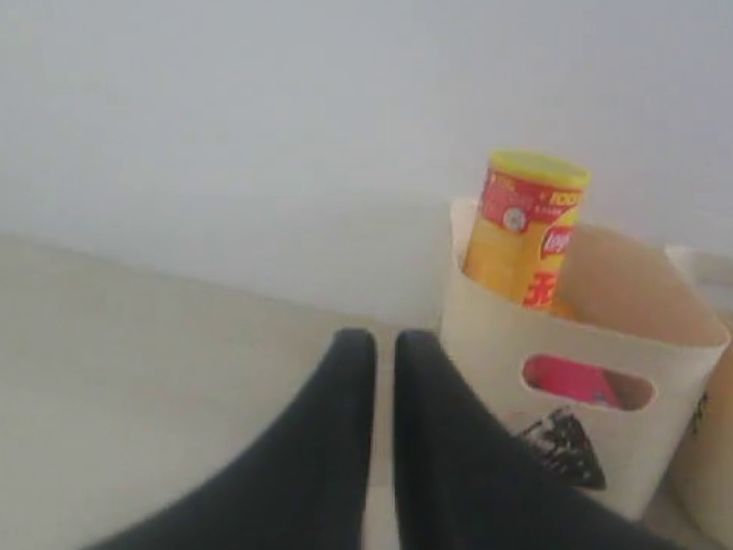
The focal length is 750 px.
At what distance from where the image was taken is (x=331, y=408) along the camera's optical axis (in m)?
0.09

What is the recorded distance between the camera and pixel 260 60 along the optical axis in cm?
63.9

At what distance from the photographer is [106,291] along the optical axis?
69.7 cm

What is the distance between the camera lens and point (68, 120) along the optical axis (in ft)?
2.22

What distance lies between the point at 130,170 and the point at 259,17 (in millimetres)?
185

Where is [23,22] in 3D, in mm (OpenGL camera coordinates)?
(-294, 217, -649)

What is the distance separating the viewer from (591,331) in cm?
43.0

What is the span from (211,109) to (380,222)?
180 mm

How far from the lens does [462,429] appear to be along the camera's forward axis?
86 millimetres

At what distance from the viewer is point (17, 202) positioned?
0.72m

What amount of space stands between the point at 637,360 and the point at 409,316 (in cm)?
30.2

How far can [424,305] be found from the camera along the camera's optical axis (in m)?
0.71

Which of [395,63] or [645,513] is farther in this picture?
[395,63]

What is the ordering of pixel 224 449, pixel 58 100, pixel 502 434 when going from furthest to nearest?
1. pixel 58 100
2. pixel 224 449
3. pixel 502 434

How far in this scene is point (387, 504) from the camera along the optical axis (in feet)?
0.23

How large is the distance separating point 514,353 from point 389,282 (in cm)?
26.6

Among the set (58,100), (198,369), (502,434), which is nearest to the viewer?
(502,434)

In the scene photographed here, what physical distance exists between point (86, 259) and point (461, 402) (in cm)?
69.3

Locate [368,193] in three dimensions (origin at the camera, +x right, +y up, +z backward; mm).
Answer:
(1, 73, -675)

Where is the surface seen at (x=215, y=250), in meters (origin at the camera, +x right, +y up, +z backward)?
(-0.142, 0.023, -0.714)

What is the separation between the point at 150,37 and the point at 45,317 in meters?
0.25

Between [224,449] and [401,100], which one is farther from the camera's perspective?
[401,100]

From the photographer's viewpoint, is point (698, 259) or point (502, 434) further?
point (698, 259)
